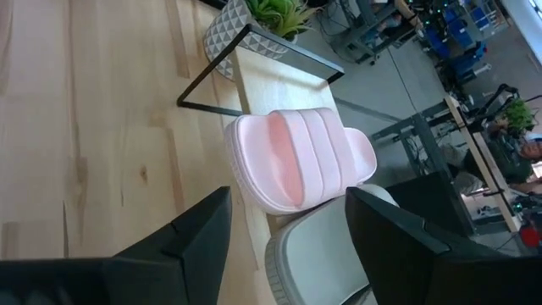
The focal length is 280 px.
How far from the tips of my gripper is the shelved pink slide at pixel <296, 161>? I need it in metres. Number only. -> 0.143
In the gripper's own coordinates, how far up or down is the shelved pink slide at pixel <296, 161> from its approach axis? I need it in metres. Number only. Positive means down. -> 0.042
